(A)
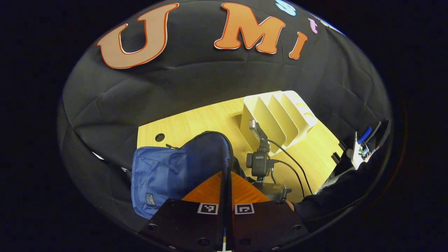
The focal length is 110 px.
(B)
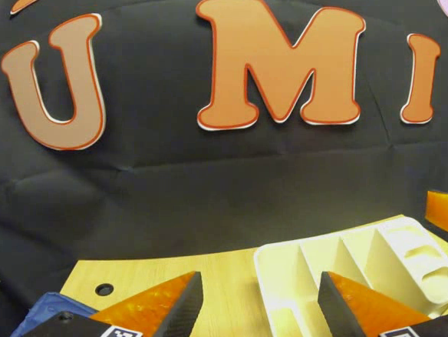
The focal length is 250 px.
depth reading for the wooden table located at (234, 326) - 42.2 centimeters
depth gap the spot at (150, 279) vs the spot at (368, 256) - 15.5 centimeters
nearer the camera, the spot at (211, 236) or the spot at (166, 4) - The spot at (166, 4)
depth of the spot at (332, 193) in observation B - 60.6 centimeters
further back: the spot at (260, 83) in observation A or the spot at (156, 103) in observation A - The spot at (260, 83) in observation A
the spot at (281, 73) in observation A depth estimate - 62.2 centimeters
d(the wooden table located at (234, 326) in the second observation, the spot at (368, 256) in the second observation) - 34.7 centimeters
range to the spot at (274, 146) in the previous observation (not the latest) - 45.4 centimeters
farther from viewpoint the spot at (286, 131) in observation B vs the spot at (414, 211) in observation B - The spot at (414, 211) in observation B
